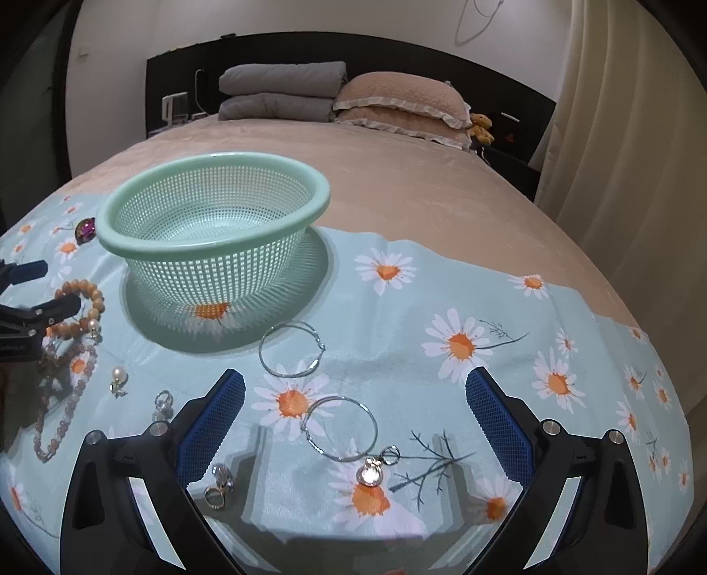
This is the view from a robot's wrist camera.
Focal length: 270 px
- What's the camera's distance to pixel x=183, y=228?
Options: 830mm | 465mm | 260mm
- 260mm
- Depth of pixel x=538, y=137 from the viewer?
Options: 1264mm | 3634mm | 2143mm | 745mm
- 1264mm
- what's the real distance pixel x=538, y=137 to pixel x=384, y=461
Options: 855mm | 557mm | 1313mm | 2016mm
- 2016mm
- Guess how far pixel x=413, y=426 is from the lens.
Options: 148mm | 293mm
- 148mm
